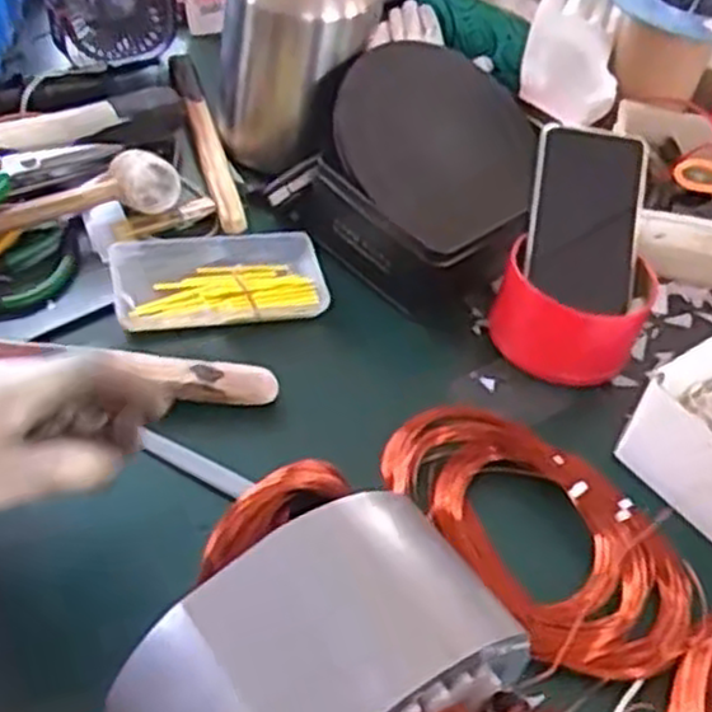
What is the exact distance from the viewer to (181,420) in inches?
24.83

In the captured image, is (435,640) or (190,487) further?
(190,487)

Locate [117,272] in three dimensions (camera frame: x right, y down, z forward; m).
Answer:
(-0.183, -0.064, 0.691)

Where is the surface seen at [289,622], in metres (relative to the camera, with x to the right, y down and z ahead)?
(-0.023, 0.089, 0.309)

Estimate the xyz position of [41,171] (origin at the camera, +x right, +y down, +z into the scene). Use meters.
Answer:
(-0.253, -0.148, 0.718)

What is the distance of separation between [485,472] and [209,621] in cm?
32.2

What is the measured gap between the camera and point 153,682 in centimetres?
31.5

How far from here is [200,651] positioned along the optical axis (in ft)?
1.014

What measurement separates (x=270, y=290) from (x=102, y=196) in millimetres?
157

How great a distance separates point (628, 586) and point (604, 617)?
2.2 cm

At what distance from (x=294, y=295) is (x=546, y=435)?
0.207m

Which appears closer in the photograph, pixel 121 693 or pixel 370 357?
pixel 121 693

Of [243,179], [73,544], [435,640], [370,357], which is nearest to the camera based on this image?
[435,640]

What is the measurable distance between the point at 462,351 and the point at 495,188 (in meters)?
0.136

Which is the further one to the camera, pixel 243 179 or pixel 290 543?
pixel 243 179

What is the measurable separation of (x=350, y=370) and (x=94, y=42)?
1.486 feet

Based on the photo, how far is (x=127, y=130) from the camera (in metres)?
0.773

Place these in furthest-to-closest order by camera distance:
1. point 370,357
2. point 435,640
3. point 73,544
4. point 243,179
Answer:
point 243,179 → point 370,357 → point 73,544 → point 435,640

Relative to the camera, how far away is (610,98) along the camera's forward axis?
34.69 inches

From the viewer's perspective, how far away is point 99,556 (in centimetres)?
53.8

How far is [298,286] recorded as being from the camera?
70.1 centimetres

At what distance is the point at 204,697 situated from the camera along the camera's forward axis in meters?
0.305

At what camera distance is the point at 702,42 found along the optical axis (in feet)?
2.789
